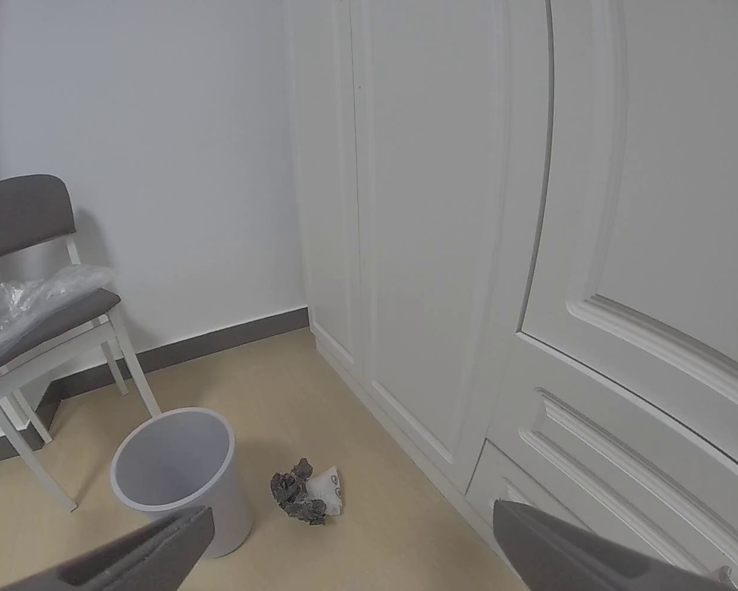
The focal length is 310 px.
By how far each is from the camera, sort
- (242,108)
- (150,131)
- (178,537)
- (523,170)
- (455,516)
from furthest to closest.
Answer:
(242,108) → (150,131) → (455,516) → (523,170) → (178,537)

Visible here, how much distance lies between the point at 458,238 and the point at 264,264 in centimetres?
91.4

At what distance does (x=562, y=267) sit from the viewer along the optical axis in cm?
29.6

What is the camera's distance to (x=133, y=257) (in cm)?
89.3

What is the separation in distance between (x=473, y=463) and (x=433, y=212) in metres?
0.413

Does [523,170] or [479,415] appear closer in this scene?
[523,170]

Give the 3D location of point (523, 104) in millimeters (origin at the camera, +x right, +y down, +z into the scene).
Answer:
(164, -209, 292)

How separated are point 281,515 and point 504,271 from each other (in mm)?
620

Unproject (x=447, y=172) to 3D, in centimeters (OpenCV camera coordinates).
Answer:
(10.8, -17.0, 41.3)

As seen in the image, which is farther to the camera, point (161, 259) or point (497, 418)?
point (161, 259)

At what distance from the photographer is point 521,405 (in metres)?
0.355

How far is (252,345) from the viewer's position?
47.43 inches

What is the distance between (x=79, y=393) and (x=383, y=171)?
1.326m

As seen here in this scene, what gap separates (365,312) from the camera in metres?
0.705

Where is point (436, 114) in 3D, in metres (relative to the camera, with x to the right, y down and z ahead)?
(0.095, -0.253, 0.404)

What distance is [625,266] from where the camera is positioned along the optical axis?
236 millimetres

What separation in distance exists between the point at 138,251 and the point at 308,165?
0.653 meters

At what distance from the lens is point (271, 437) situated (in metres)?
0.738

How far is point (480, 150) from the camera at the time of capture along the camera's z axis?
35.8 cm

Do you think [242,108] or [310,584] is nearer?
[310,584]

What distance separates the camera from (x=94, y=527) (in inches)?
16.05

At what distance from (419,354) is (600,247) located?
1.176ft

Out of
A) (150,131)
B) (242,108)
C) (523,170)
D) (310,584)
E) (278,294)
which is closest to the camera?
(523,170)
